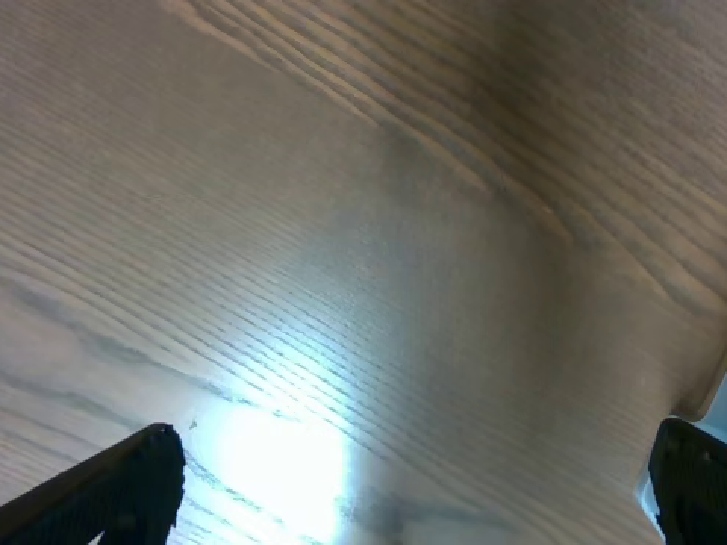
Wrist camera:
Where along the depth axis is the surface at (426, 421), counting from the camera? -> 0.315 m
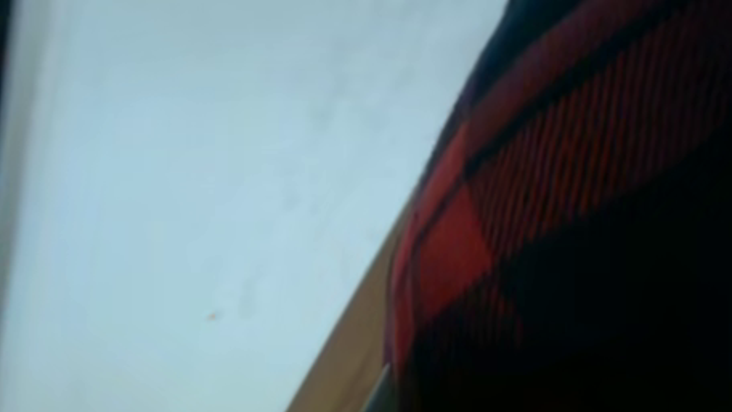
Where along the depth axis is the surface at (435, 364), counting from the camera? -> 0.075 m
